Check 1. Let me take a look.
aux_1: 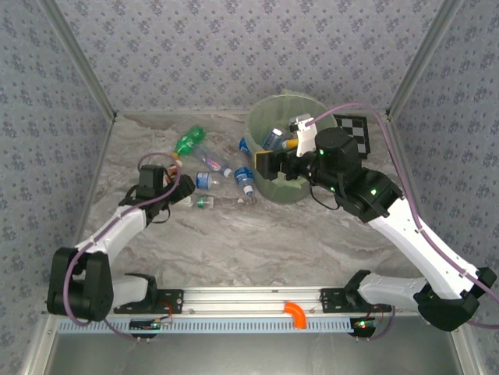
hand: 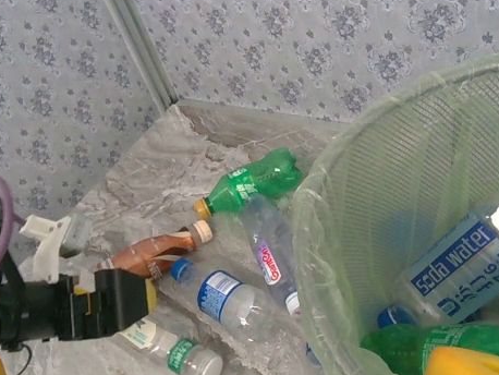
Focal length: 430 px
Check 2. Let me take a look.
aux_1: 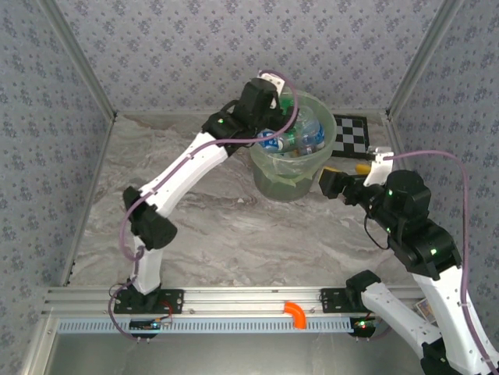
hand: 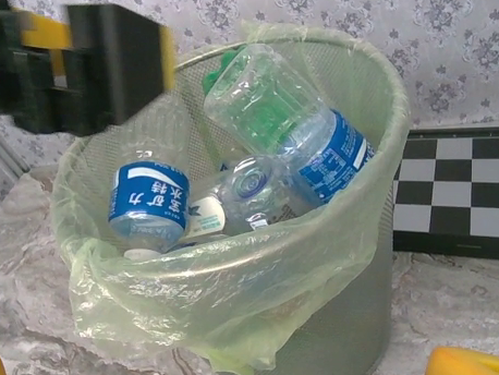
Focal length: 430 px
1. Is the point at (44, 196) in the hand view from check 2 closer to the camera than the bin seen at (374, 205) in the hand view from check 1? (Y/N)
N.
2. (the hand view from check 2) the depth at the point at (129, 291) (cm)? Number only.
21.6
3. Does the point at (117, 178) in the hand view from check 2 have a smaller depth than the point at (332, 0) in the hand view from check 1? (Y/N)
Y.
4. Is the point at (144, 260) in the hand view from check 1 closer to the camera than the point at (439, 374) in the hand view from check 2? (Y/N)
N.
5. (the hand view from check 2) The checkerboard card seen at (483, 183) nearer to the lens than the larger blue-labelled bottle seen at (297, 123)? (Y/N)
N.
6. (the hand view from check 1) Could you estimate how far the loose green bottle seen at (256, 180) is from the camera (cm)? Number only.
60.6
